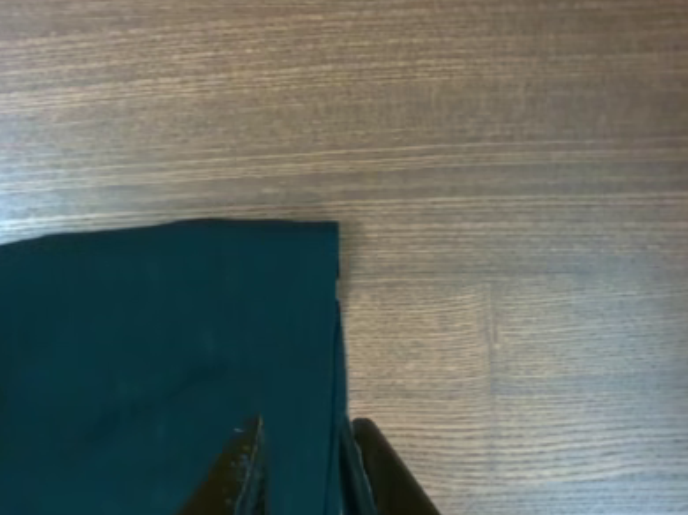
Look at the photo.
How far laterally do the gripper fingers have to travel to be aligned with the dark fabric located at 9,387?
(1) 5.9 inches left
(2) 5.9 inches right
(1) 5.9 inches left
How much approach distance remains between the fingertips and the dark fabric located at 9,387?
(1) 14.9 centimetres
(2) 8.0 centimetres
(1) 14.9 centimetres
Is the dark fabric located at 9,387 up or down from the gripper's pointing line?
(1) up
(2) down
(2) down
